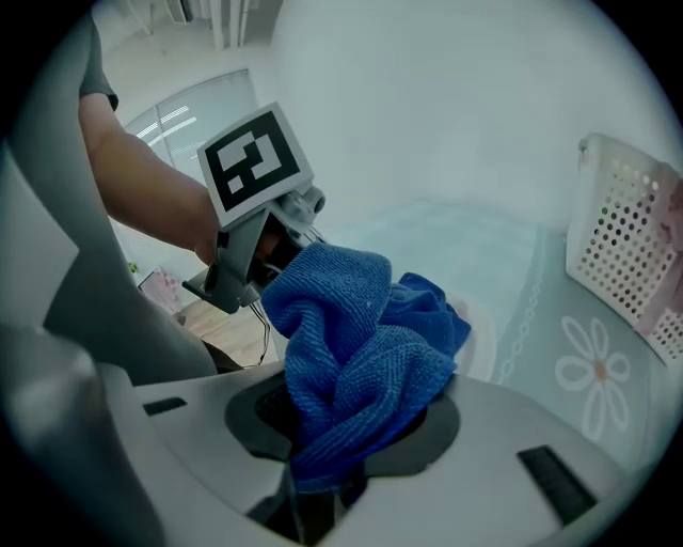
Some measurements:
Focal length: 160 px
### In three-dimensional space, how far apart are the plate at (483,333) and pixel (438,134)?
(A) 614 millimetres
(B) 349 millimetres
(A) 614 millimetres

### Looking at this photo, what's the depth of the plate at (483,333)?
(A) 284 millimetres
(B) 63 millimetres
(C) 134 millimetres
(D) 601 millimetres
(C) 134 millimetres

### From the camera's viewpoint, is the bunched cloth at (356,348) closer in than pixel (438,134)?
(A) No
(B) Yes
(B) Yes

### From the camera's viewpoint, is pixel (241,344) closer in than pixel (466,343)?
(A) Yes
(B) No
(B) No

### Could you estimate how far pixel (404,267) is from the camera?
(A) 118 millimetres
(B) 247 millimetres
(B) 247 millimetres

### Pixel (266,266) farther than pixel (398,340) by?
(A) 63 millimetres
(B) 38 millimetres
(A) 63 millimetres

